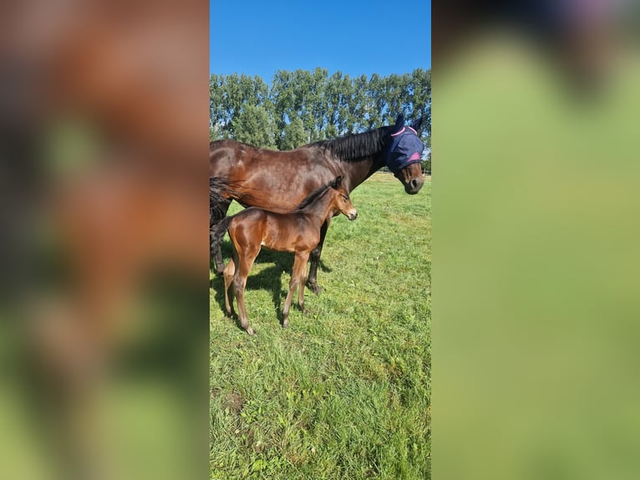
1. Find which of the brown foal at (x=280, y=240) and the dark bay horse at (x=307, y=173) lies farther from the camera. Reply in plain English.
The dark bay horse lies farther out.
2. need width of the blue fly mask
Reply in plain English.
1.0 feet, roughly.
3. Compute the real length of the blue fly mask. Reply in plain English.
1.4 feet.
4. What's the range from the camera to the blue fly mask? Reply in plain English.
Maybe 12.2 feet.
